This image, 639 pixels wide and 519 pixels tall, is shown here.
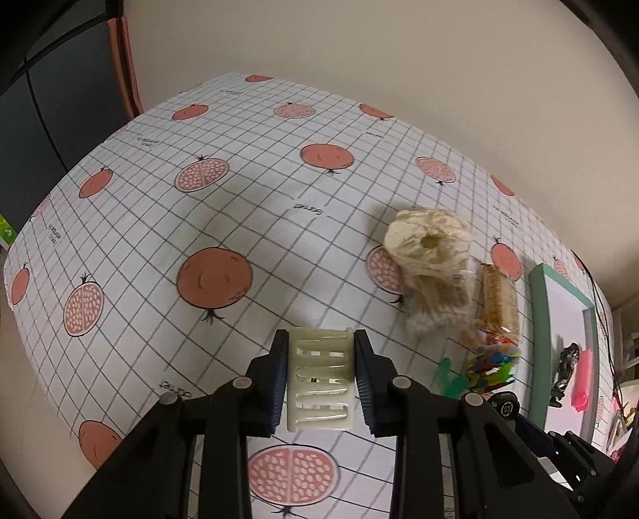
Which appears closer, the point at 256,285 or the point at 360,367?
the point at 360,367

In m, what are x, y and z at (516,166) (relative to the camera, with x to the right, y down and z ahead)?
(0.421, -0.231, 0.357)

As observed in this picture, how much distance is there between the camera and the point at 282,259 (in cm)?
22.6

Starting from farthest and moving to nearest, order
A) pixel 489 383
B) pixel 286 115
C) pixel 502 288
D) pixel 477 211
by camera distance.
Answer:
1. pixel 286 115
2. pixel 477 211
3. pixel 502 288
4. pixel 489 383

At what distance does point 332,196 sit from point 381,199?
61 millimetres

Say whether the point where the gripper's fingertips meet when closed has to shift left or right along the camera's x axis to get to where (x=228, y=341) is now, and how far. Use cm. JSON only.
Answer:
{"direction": "left", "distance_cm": 7.3}

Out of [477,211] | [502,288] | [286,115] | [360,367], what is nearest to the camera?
[360,367]

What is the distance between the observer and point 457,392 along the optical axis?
179mm

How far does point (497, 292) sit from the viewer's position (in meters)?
0.21

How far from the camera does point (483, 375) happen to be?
0.17 meters

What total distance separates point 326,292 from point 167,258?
0.521 ft

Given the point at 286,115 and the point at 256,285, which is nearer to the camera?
the point at 256,285

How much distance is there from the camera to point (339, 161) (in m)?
0.30

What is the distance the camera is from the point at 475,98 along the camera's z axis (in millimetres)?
311

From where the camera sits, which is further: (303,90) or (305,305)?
(303,90)

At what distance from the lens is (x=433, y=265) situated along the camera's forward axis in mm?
190

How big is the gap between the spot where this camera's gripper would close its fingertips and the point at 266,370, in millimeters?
51

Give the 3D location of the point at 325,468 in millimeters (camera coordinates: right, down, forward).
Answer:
(5, 152, 149)

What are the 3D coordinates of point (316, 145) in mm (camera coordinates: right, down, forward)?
(-4, -185, 316)

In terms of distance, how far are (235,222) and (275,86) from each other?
0.40m

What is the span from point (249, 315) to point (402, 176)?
26.9cm

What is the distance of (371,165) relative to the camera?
0.31m

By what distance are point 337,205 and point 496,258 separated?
0.23m

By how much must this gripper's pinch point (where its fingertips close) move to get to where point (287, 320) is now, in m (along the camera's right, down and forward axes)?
(-0.025, 0.003, 0.071)

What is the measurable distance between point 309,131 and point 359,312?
0.937 ft

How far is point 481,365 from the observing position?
0.17 m

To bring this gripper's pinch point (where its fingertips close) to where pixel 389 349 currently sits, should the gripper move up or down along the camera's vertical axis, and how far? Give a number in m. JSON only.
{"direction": "down", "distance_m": 0.029}
